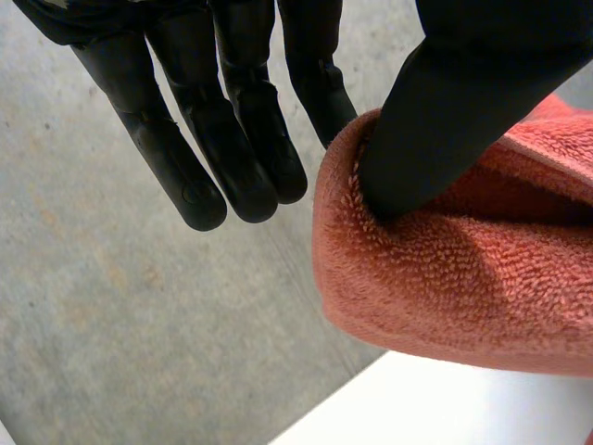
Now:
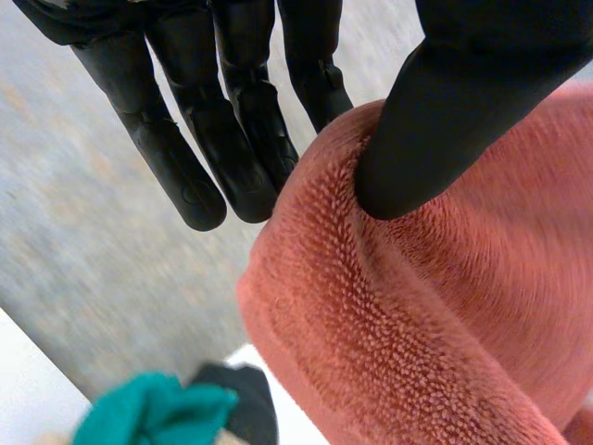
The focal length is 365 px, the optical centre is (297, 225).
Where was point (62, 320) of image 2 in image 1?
[59, 433]
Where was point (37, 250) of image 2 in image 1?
[46, 358]
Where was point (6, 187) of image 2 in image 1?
[28, 297]
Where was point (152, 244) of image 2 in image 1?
[157, 353]
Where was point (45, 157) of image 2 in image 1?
[69, 269]
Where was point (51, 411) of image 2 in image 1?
out of view
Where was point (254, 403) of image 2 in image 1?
out of view
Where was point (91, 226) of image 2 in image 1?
[101, 335]
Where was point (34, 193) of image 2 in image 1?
[53, 302]
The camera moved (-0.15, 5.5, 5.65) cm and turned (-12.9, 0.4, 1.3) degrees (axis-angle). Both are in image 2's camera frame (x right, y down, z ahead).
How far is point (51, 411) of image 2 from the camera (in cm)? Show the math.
Same point in image 1: out of view, so can't triangulate
Depth ≈ 57.6 cm
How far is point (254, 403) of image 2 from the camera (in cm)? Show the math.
Same point in image 1: out of view, so can't triangulate
Depth ≈ 50.6 cm
